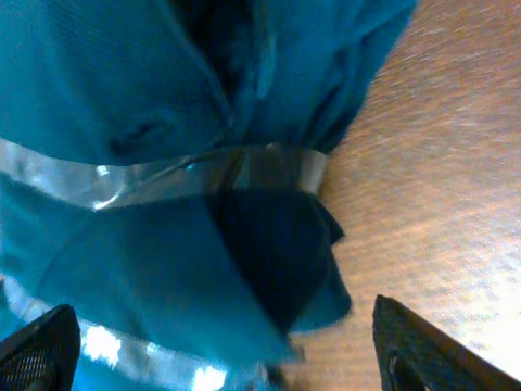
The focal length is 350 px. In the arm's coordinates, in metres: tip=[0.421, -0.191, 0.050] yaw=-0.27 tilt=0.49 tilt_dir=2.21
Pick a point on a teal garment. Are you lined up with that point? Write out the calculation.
Teal garment: pixel (221, 251)
Where the gripper would land: (211, 321)
Error right in the picture ≈ 0.005 m
Error up in the picture ≈ 0.021 m
Picture right, in the arm's axes = (cos(yaw), sin(yaw)) = (cos(-0.27), sin(-0.27)) = (0.964, -0.267)
Picture up, in the arm's axes = (-sin(yaw), cos(yaw)) = (0.267, 0.964)
Move = error right × picture right + error up × picture up = 0.005 × (0.964, -0.267) + 0.021 × (0.267, 0.964) = (0.010, 0.019) m
New position = tip + move = (0.421, -0.191) + (0.010, 0.019) = (0.431, -0.172) m
Distance to move = √(0.010² + 0.019²) = 0.021 m
Lined up (within 0.02 m)? 0.021 ≥ 0.02, so no
